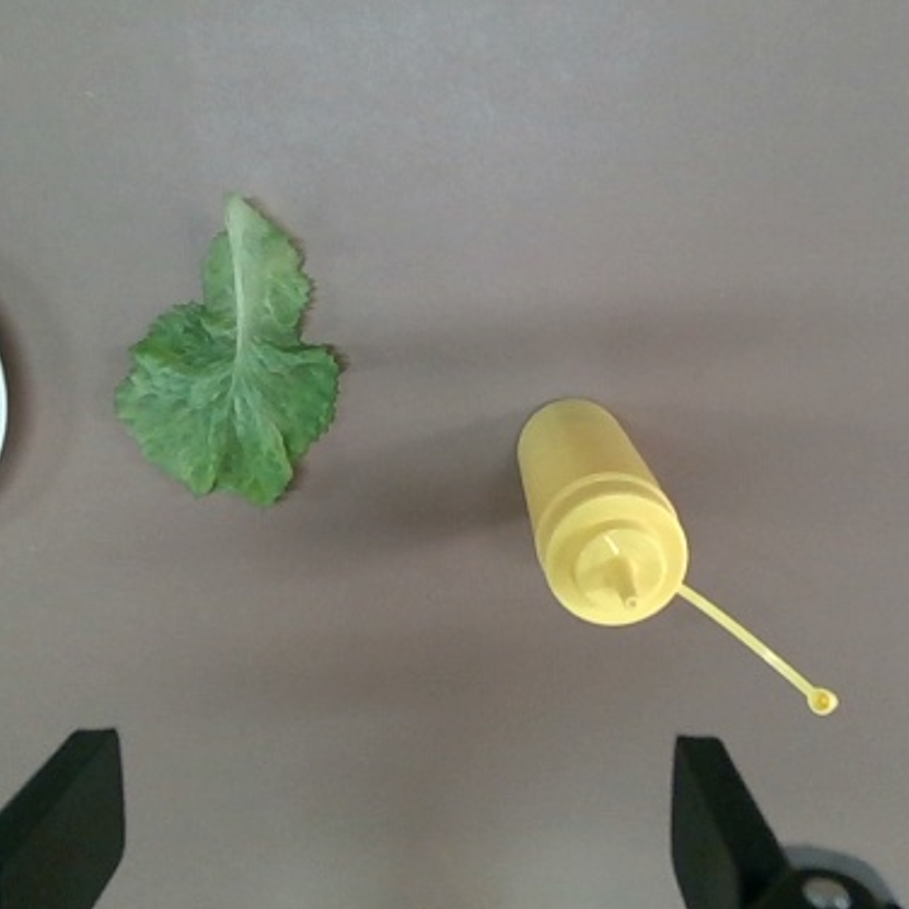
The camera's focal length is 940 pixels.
<question>In image pixel coordinates, with x growing rightward, does the lettuce leaf have a smaller x value than the yellow mustard bottle at (600, 511)?</question>
<answer>Yes</answer>
<question>In a right-to-left scan of the image, is the lettuce leaf met after or before the midpoint?</question>
<answer>After</answer>
